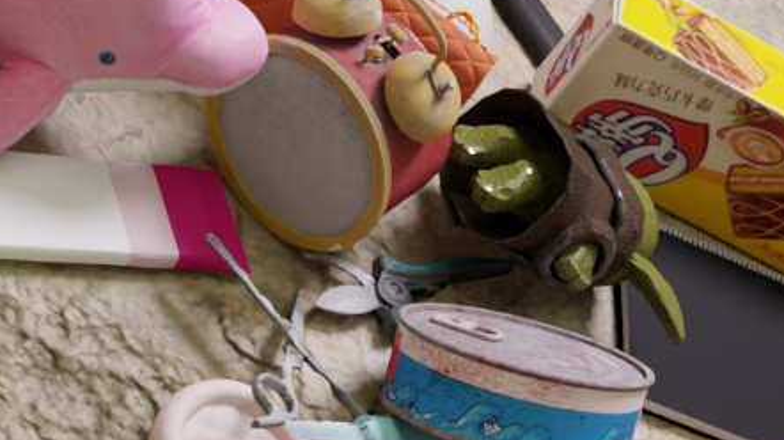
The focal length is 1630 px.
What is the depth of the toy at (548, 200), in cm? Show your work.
Edge pixels: (441, 173), (685, 320)
True size ≈ 16.1 cm
Size in pixels = √((685 − 441)² + (320 − 173)²) = 285 px
Depth = focal length × true size ÷ size in pixels = 1630 × 16.1 ÷ 285 = 92.1 cm
